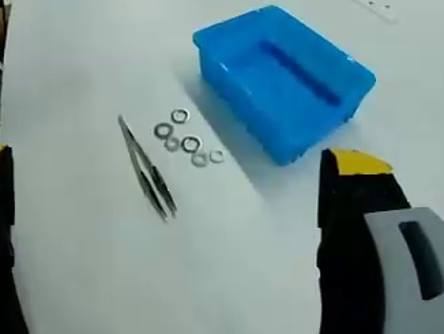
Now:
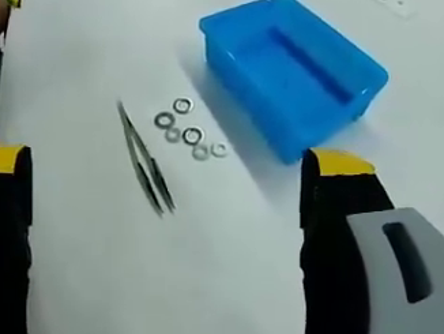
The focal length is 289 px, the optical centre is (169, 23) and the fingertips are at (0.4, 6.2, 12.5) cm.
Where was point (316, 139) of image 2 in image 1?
[309, 142]
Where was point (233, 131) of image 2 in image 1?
[229, 138]
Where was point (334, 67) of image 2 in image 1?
[323, 73]
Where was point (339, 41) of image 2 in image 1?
[327, 48]
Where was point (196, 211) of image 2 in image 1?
[195, 216]
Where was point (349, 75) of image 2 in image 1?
[338, 80]
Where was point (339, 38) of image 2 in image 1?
[327, 45]
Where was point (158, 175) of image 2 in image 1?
[160, 182]
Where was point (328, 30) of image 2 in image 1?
[317, 38]
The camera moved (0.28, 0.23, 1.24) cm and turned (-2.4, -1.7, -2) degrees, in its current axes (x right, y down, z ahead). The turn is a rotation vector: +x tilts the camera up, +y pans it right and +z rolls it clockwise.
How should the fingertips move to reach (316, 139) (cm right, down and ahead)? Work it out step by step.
Same point in image 1: (309, 142)
Lens distortion: too large to triangulate
Depth ≈ 17.2 cm
Right of the camera ≈ 10.3 cm
Down from the camera ≈ 8.2 cm
Offset = (right, down, depth) - fingertips = (10.3, 8.2, 17.2) - (0.4, 6.2, 12.5) = (9.9, 2.0, 4.7) cm
Between the fingers? no
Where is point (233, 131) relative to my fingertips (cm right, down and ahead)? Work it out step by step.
Same point in image 1: (229, 138)
Lens distortion: too large to triangulate
Depth ≈ 24.0 cm
Right of the camera ≈ 5.7 cm
Down from the camera ≈ 9.6 cm
Offset = (right, down, depth) - fingertips = (5.7, 9.6, 24.0) - (0.4, 6.2, 12.5) = (5.3, 3.4, 11.5) cm
Between the fingers? no
